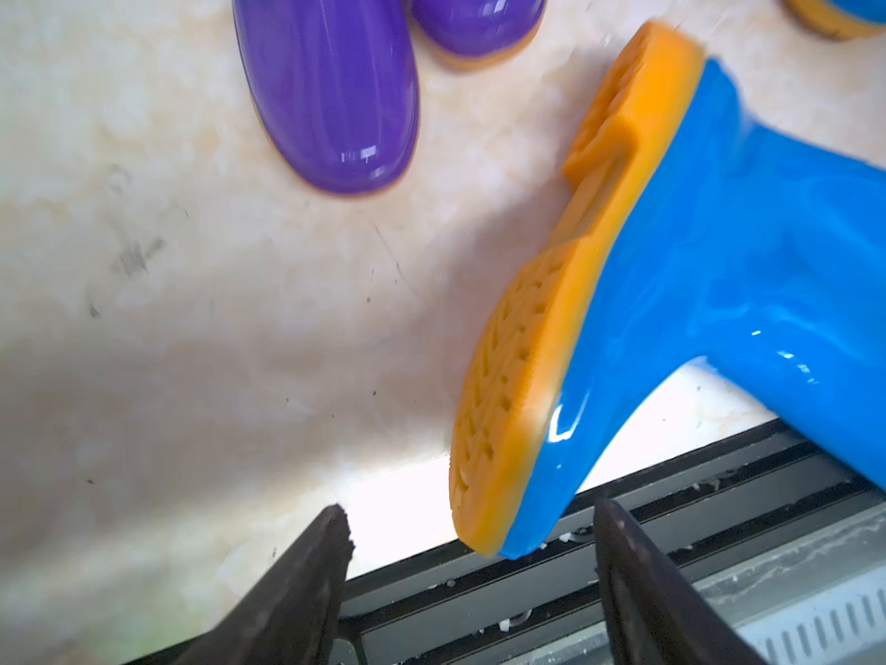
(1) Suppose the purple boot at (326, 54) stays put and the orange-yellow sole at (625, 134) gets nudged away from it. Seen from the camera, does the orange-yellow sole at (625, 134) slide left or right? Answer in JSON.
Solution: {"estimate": "right"}
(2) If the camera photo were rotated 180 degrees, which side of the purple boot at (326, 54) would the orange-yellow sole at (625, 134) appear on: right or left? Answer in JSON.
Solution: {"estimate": "left"}
